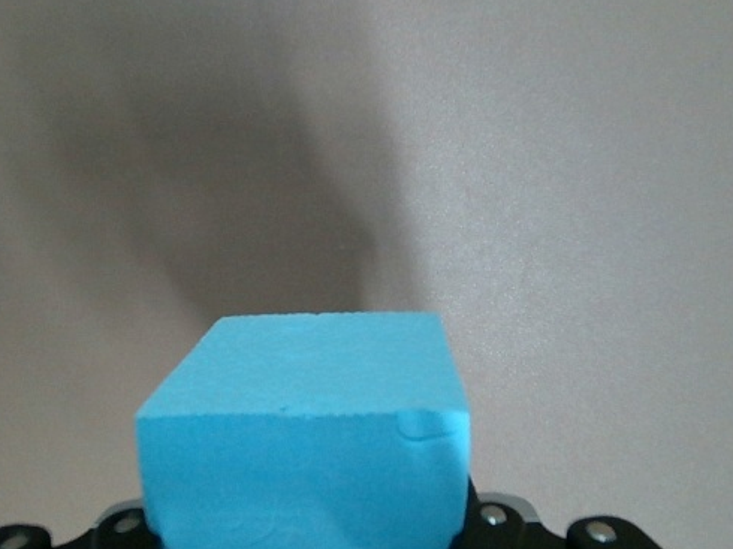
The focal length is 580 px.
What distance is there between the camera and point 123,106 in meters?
0.22

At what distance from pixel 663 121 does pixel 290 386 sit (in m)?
0.18

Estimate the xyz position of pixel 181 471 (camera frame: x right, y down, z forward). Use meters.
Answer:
(-0.033, 0.035, 0.105)

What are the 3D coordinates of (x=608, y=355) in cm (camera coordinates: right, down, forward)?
(9.8, 3.3, 23.6)

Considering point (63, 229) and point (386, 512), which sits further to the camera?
point (63, 229)

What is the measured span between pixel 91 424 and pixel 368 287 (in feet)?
0.43

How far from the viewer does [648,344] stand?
23.5 cm

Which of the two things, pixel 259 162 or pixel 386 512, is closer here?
pixel 386 512

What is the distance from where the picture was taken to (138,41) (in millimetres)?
212

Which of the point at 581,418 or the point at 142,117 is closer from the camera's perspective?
the point at 142,117

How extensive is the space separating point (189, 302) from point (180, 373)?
0.386ft

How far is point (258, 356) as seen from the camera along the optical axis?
0.424 feet

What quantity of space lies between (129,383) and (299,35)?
0.511 ft

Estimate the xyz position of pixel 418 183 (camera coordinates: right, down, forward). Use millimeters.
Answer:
(20, -35, 223)

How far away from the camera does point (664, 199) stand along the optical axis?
0.730 ft

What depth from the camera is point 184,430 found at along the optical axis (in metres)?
0.10

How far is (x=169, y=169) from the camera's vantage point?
0.22m

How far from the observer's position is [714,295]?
0.23 metres

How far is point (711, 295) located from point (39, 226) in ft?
0.88

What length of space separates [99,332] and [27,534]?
0.14 m

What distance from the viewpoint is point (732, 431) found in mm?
242
